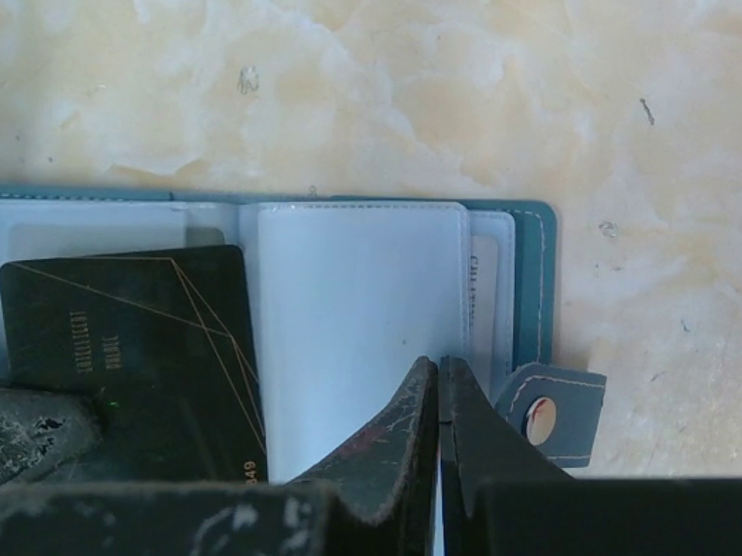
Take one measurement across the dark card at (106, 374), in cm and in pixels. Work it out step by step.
True size ≈ 5.3 cm
Edges: (18, 381), (251, 363)
Apparent size = √((251 - 18)² + (381 - 363)²) = 234 px
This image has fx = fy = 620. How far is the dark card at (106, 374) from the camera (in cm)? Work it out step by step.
Distance from the camera = focal length · true size / apparent size = 620 · 5.3 / 234 = 14.0 cm
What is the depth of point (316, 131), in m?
0.163
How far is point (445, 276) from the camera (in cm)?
15.1
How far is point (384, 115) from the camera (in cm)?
16.1
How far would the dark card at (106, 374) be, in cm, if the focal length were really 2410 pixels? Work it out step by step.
Distance from the camera = focal length · true size / apparent size = 2410 · 5.3 / 234 = 54.6 cm
